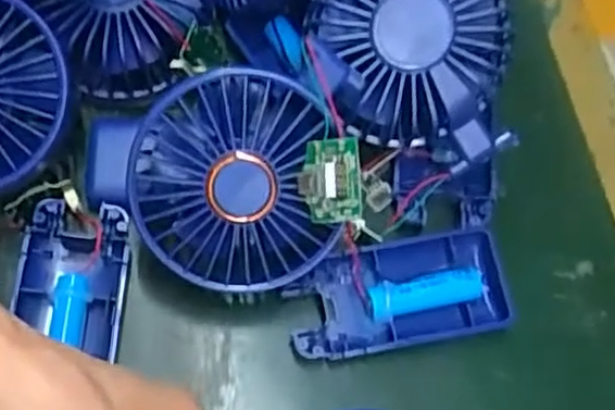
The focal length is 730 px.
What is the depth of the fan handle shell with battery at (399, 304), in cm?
31.3
